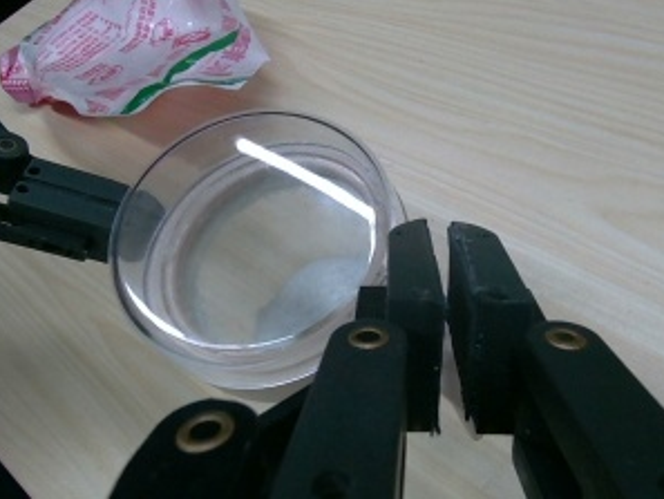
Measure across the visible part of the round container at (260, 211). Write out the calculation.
Actual span ≈ 7.8 cm
Opposite edges: (166, 350), (340, 131)
Span in the image = √((340 - 166)² + (350 - 131)²) = 280 px
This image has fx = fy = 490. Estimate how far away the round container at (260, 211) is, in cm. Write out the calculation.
Depth = focal length · actual span / span in the image = 490 · 7.8 / 280 = 13.7 cm
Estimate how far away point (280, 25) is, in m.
0.347
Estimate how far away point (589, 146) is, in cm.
25.3
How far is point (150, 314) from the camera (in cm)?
12.0
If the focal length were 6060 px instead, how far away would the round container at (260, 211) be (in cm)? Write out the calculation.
Depth = focal length · actual span / span in the image = 6060 · 7.8 / 280 = 168.8 cm
